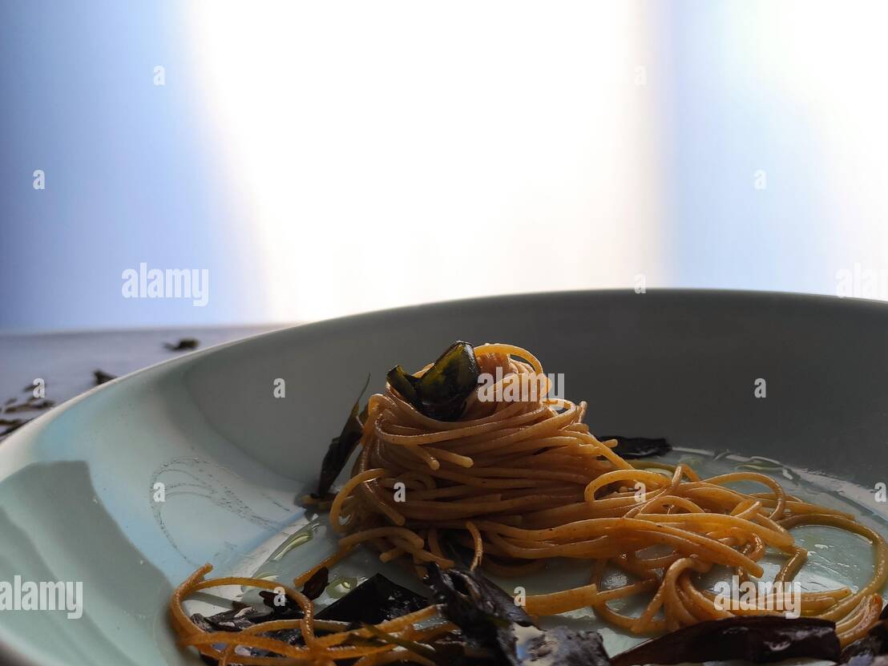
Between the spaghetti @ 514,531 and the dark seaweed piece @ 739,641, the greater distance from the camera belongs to the spaghetti.
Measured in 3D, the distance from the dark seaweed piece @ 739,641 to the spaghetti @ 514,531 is 6.5 centimetres.
